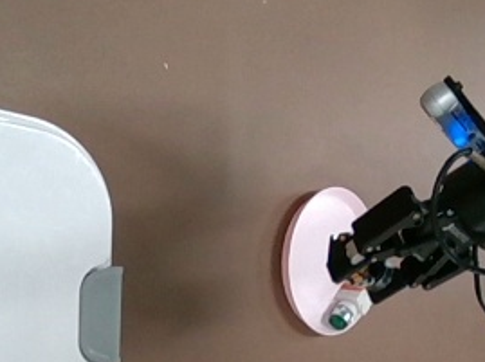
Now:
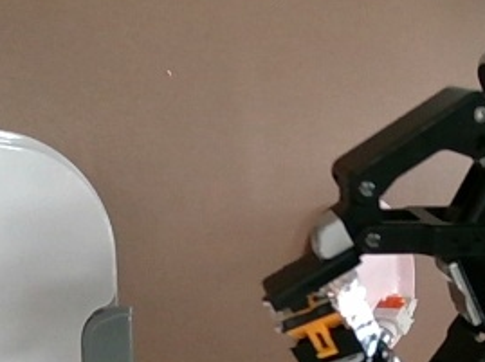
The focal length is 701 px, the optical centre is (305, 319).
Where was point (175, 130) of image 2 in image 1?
[168, 117]
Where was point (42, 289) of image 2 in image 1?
[51, 246]
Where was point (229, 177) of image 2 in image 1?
[214, 162]
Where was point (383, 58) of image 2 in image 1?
[362, 62]
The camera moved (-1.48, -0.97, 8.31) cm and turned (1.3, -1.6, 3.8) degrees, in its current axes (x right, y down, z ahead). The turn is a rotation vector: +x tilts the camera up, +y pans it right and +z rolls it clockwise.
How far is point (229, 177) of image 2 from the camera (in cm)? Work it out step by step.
In image 1: (214, 162)
Lens distortion: small
Corrected for the turn = (214, 162) rotated by (-1.3, 1.6, -3.8) degrees = (225, 185)
Parallax in y = 185 - 177 = 8 px, too small to triangulate
Depth by eye ≈ 63.8 cm
